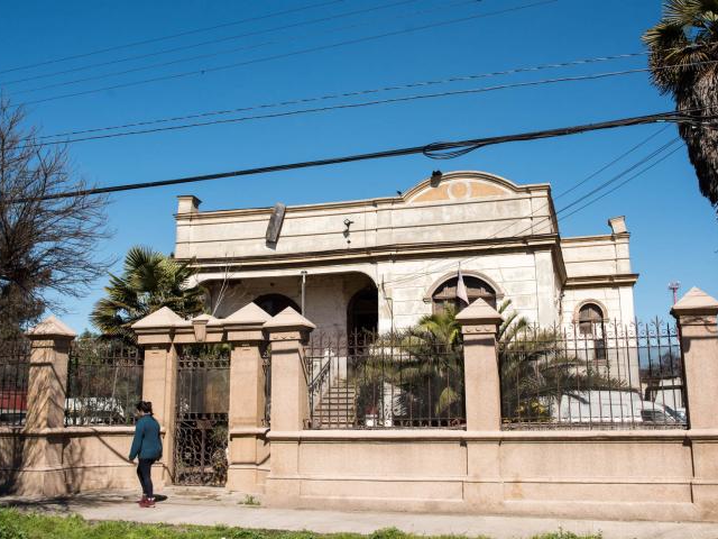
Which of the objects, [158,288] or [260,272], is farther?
[260,272]

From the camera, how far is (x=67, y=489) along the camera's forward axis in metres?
12.4

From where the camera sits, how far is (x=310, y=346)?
1195cm

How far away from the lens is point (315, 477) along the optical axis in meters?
11.0

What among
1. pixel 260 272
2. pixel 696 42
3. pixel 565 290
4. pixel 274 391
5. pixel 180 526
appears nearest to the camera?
pixel 180 526

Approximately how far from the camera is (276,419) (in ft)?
37.3

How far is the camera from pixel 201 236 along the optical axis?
24.7m

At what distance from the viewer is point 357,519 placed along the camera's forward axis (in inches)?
389

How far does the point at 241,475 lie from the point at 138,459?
5.74ft

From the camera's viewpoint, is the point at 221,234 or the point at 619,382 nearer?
the point at 619,382

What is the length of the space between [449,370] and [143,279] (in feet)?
32.7

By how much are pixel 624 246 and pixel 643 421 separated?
63.0 feet

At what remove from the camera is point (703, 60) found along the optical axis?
50.6ft

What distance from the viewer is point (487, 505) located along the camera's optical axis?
1014 centimetres

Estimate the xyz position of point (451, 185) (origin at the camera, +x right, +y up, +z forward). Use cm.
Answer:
(291, 263, 2276)

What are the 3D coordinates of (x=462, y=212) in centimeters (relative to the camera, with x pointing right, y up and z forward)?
(321, 175, 2235)

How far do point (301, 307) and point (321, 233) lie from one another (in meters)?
2.65

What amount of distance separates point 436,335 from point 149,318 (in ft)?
18.2

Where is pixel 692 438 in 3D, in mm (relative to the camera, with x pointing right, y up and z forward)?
(4451, -2252, 9593)

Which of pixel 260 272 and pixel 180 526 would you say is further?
pixel 260 272

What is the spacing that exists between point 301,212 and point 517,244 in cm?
727

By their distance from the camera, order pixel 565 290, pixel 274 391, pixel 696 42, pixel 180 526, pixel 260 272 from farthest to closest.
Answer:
1. pixel 565 290
2. pixel 260 272
3. pixel 696 42
4. pixel 274 391
5. pixel 180 526

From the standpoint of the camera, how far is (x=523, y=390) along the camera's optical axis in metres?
10.7
